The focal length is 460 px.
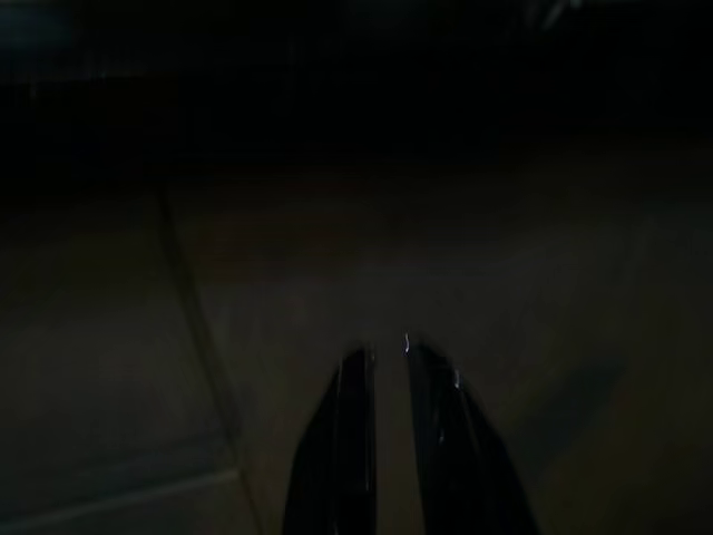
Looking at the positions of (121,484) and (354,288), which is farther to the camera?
(121,484)

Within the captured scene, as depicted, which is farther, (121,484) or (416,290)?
(121,484)

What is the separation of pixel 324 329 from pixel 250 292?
0.050 meters

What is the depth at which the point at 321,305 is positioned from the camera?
0.818ft

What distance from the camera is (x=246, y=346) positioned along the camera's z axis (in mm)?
257

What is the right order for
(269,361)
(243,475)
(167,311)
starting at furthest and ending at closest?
(243,475), (269,361), (167,311)

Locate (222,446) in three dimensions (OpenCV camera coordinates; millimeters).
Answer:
(-94, 121, 302)

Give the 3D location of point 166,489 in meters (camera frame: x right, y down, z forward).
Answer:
(-0.137, 0.156, 0.314)

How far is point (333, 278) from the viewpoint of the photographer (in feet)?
0.785

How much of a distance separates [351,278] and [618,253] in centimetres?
17.0

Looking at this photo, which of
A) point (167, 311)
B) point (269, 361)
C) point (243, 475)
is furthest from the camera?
point (243, 475)

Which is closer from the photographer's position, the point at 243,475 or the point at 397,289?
the point at 397,289

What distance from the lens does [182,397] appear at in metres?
0.270

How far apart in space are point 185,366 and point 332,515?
0.212 meters

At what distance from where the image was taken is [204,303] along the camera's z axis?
23.4cm

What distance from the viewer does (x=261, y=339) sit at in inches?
10.10

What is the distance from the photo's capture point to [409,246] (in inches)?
9.34

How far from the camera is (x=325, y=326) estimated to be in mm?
259

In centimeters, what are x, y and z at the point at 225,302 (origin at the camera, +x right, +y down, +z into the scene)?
(-7.2, 1.8, 23.6)

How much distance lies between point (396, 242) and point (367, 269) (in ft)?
0.071

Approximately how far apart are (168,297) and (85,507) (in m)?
0.190

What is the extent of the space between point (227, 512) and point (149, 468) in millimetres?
81

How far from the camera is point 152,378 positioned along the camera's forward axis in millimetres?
256
